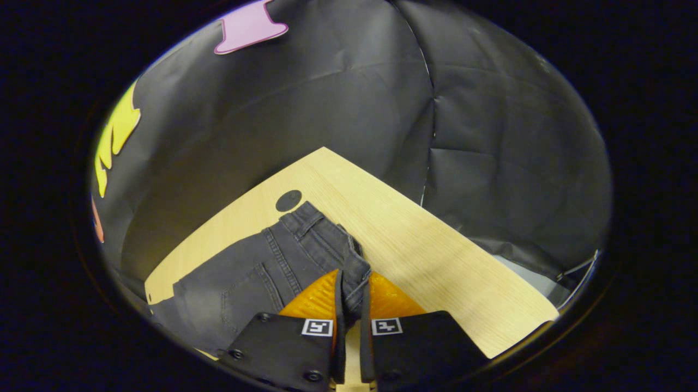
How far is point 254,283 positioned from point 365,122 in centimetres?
44.6

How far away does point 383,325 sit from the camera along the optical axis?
61 mm

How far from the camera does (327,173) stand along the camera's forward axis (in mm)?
310

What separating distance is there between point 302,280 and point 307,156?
1.037 feet

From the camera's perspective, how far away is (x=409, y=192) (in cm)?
67.5

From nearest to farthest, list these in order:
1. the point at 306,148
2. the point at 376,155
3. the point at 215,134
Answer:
the point at 215,134 → the point at 306,148 → the point at 376,155

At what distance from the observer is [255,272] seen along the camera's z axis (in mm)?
184

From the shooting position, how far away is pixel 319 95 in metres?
0.313

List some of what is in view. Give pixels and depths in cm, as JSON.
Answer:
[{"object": "jeans", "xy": [256, 272], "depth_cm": 18.4}, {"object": "waistband", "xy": [358, 272], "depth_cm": 13.5}]

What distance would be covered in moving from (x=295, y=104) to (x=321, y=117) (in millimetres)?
73

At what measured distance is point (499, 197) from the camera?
50.1 cm

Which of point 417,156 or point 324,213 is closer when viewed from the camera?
point 324,213

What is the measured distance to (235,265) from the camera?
200mm

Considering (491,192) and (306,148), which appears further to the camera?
(491,192)

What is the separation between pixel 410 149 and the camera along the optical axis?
529 millimetres

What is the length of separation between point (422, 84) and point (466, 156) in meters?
0.315

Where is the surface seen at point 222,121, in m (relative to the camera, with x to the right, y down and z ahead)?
(-0.255, -0.177, 0.243)

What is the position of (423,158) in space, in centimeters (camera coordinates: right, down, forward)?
(27.1, -17.6, 58.6)
